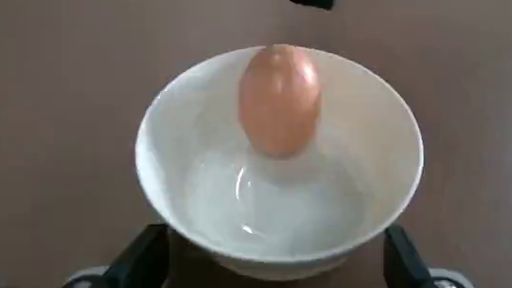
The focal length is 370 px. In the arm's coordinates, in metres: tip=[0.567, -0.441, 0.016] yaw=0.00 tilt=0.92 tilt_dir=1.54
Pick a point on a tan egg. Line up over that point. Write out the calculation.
Tan egg: at (279, 99)
Spot straight below the gripper: (278, 245)
Error right in the image ~ -0.002 m
Error up in the image ~ 0.053 m
Image right, in the arm's axes = (cos(yaw), sin(yaw)) = (cos(0.00), sin(0.00)) = (1.000, 0.000)
Image up, in the arm's axes = (-sin(yaw), cos(yaw)) = (0.000, 1.000)
Move = error right * image right + error up * image up = -0.002 * (1.000, 0.000) + 0.053 * (0.000, 1.000) = (-0.002, 0.053) m
Target = tip + move = (0.567, -0.441) + (-0.002, 0.053) = (0.565, -0.388) m
Distance to move = sqrt((-0.002)**2 + 0.053**2) = 0.053 m
Lined up before moving (within 0.02 m)? 0.053 >= 0.02, so no
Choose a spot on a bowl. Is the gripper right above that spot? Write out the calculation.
Bowl: at (277, 171)
Spot straight below the gripper: (278, 245)
Error right in the image ~ -0.003 m
Error up in the image ~ 0.039 m
Image right, in the arm's axes = (cos(yaw), sin(yaw)) = (cos(0.00), sin(0.00)) = (1.000, 0.000)
Image up, in the arm's axes = (-sin(yaw), cos(yaw)) = (0.000, 1.000)
Move = error right * image right + error up * image up = -0.003 * (1.000, 0.000) + 0.039 * (0.000, 1.000) = (-0.003, 0.039) m
Target = tip + move = (0.567, -0.441) + (-0.003, 0.039) = (0.564, -0.402) m
Distance to move = sqrt((-0.003)**2 + 0.039**2) = 0.039 m
Lined up (within 0.02 m)? 0.039 >= 0.02, so no
